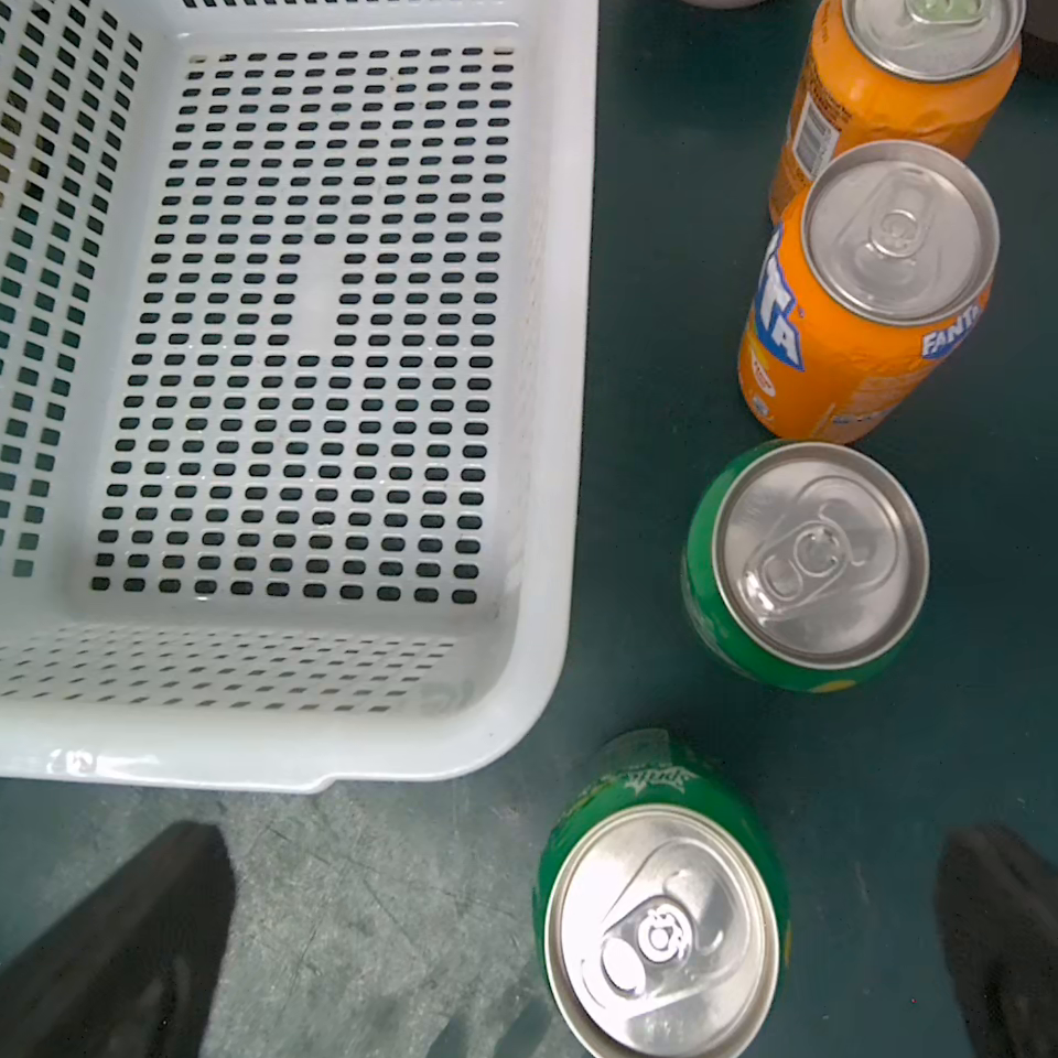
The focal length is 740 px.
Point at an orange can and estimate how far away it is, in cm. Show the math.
Position in the image: (910, 65)
Opposite edges: (806, 58), (995, 108)
Apparent span = √((995 - 806)² + (108 - 58)²) = 196 px
Physical span ≈ 6.2 cm
Distance from the camera = focal length × physical span / apparent span = 740 × 6.2 / 196 = 23.4 cm
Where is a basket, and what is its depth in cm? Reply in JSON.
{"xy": [146, 506], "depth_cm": 33.2}
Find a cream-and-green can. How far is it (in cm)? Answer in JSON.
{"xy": [660, 900], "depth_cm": 18.0}
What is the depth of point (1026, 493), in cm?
31.3
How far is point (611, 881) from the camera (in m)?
0.182
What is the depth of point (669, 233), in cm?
35.3
